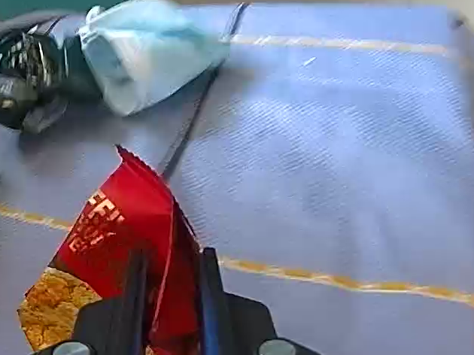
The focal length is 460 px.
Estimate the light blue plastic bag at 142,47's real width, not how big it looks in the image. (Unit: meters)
Best guess: 0.064 m.
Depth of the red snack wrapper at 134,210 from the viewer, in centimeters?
12.5 cm, roughly.
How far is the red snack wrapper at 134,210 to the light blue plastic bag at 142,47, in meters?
Best guess: 0.146 m.
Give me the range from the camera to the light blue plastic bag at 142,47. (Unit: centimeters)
Its depth is about 25.2 cm.
